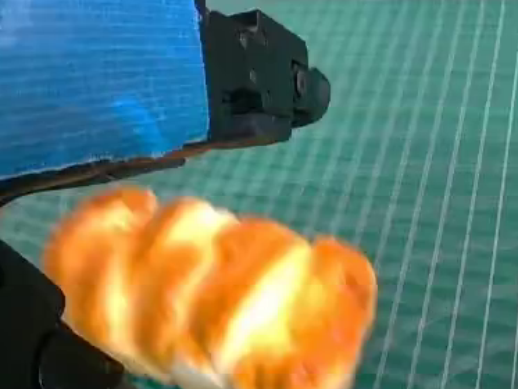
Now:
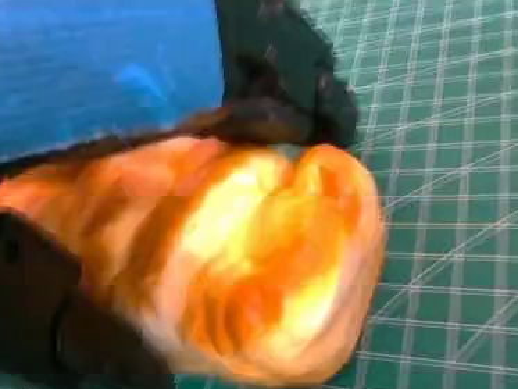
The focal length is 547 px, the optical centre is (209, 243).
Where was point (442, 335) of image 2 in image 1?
[404, 383]
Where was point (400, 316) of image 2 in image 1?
[375, 363]
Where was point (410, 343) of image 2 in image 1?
[380, 386]
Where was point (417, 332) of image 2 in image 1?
[386, 378]
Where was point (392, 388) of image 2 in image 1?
out of view
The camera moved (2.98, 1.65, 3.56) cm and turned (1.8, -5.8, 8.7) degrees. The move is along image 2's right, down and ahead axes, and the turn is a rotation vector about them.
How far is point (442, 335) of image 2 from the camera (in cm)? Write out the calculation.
Match in image 1: (404, 383)
Lens distortion: small
Corrected for the turn = (404, 383) rotated by (-1.8, 5.8, -8.7) degrees = (492, 371)
Shift in x = 492 − 442 = 50 px
Pixels from centre = 492 − 209 = 283 px
Depth = (focal length × move right − pixels from centre × move ahead) / shift = (547 × 2.98 − 283 × 3.56) / 50 = (1630.06 − 1007.48) / 50 = 622.58 / 50 = 12.5 cm
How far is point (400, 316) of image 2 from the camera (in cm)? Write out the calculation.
Match in image 1: (375, 363)
Lens distortion: small
Corrected for the turn = (375, 363) rotated by (-1.8, 5.8, -8.7) degrees = (457, 354)
Shift in x = 457 − 400 = 57 px
Pixels from centre = 457 − 209 = 248 px
Depth = (focal length × move right − pixels from centre × move ahead) / shift = (547 × 2.98 − 248 × 3.56) / 57 = (1630.06 − 882.88) / 57 = 747.18 / 57 = 13.1 cm
